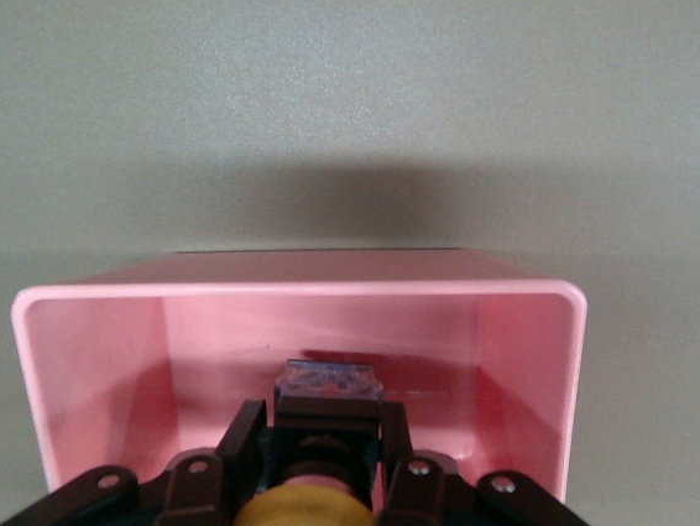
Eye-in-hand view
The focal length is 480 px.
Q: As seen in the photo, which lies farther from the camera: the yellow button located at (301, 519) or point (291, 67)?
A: point (291, 67)
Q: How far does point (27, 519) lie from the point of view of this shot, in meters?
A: 0.100
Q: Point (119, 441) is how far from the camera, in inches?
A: 6.4
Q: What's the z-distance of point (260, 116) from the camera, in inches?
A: 7.0
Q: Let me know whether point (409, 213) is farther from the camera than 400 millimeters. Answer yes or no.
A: No
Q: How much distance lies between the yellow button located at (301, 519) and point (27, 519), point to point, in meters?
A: 0.056
